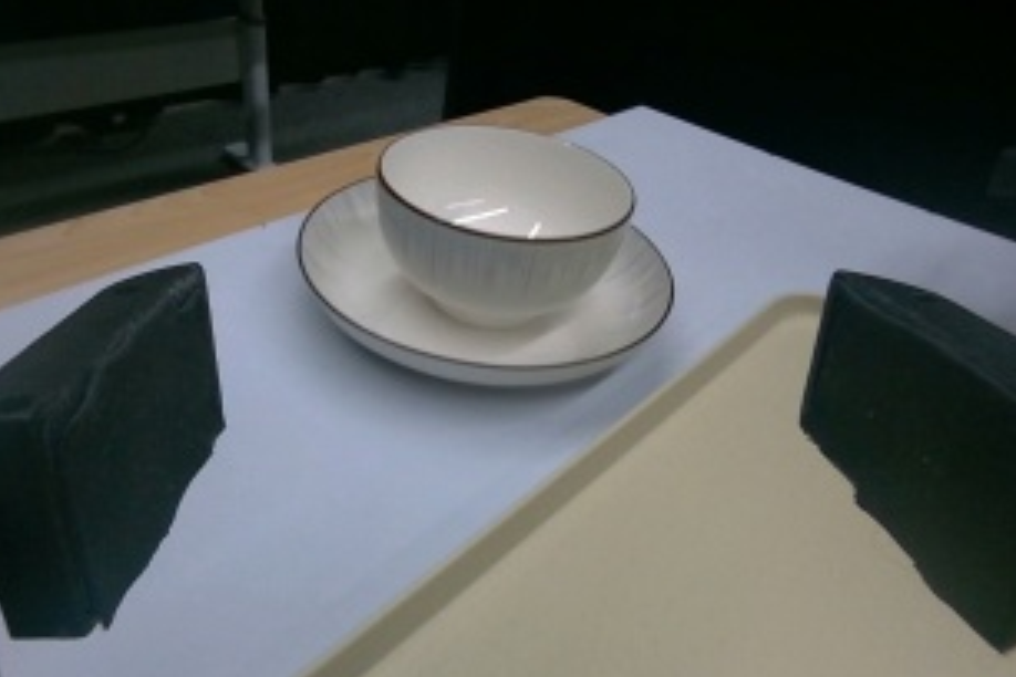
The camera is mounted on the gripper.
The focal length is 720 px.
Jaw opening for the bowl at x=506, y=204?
approx. 0.102 m
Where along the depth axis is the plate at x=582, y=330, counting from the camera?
approx. 0.351 m
